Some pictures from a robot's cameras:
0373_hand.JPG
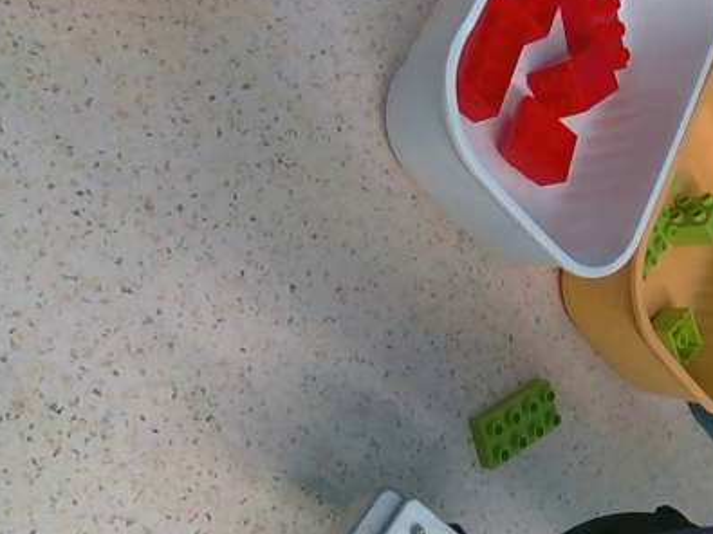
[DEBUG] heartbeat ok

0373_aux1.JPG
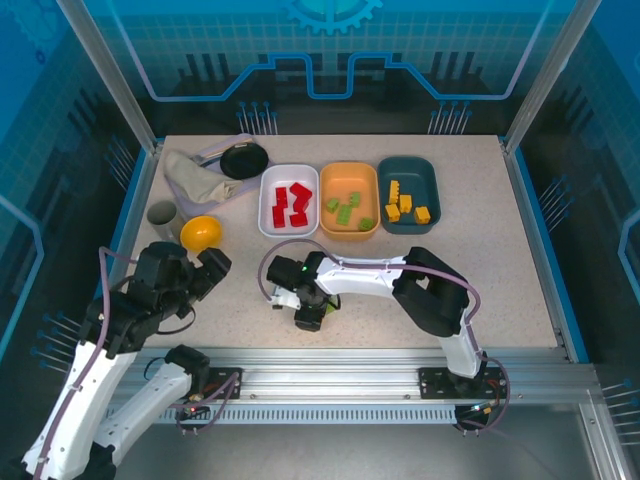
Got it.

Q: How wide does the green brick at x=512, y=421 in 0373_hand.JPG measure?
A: Approximately 1.3 in.
